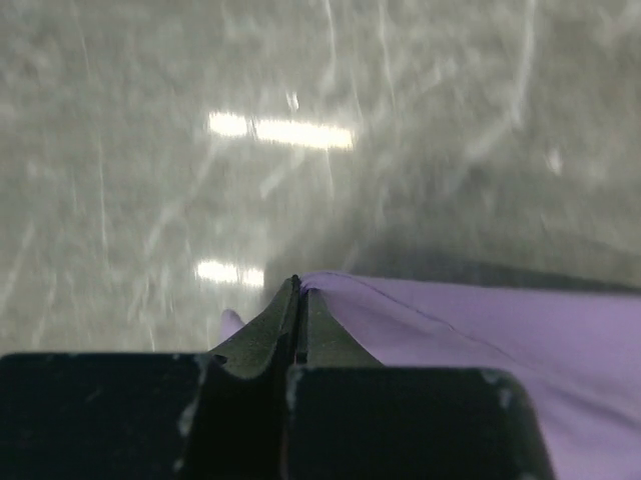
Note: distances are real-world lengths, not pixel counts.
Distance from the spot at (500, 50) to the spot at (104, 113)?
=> 0.271 metres
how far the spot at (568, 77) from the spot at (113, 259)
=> 0.340 metres
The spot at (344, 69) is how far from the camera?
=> 0.256 metres
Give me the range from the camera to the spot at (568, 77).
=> 0.242 metres
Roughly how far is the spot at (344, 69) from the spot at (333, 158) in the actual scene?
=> 0.058 metres
